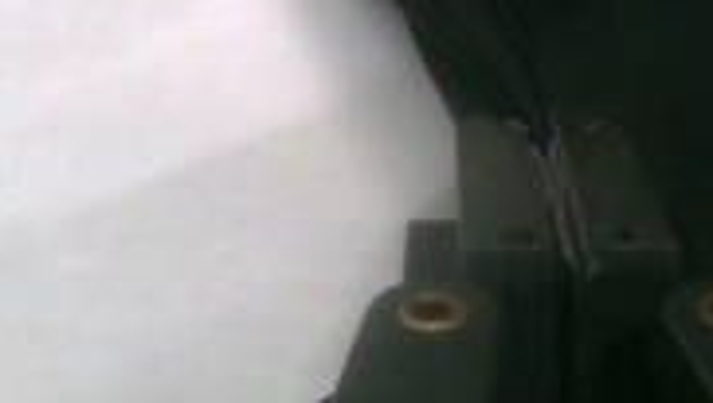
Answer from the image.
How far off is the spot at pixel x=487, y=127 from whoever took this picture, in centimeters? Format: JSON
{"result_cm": 9.8}
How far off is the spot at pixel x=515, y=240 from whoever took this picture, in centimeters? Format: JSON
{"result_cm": 8.1}
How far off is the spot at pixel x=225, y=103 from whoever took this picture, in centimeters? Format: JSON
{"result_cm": 11.4}
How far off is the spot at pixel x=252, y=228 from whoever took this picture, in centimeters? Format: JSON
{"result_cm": 11.1}
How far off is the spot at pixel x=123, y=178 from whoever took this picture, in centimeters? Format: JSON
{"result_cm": 10.9}
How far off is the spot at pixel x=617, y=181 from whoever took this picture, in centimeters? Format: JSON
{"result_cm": 8.4}
